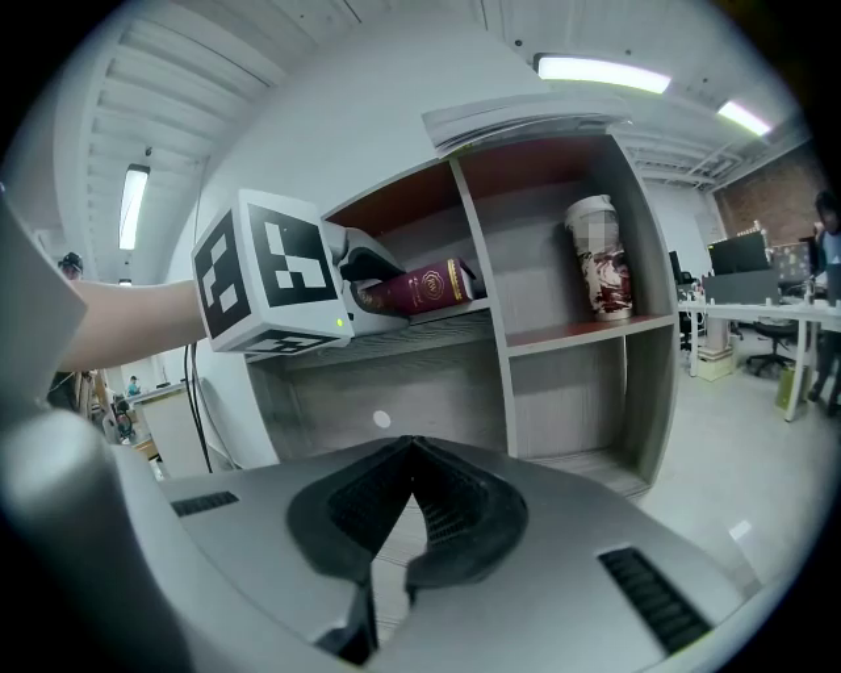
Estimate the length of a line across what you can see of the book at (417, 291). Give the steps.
Physical span ≈ 4.6 cm
Edge pixels: (412, 271), (423, 312)
Span in the image = √((423 - 412)² + (312 - 271)²) = 42 px
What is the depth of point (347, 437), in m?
0.51
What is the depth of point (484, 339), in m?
0.36
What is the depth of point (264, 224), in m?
0.07
